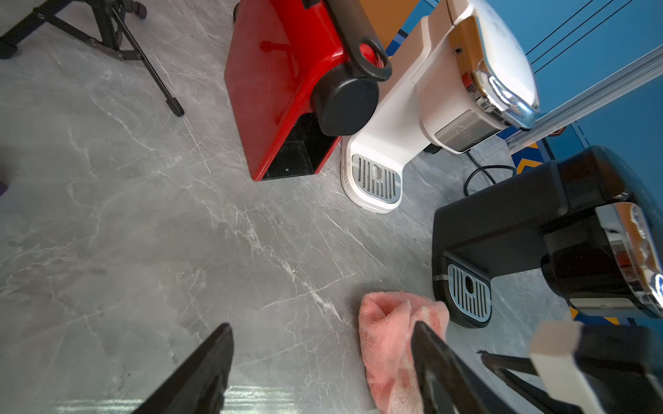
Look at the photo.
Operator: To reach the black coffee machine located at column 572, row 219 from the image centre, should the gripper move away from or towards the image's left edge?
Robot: away from
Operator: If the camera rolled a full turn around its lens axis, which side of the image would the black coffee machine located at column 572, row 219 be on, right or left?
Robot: right
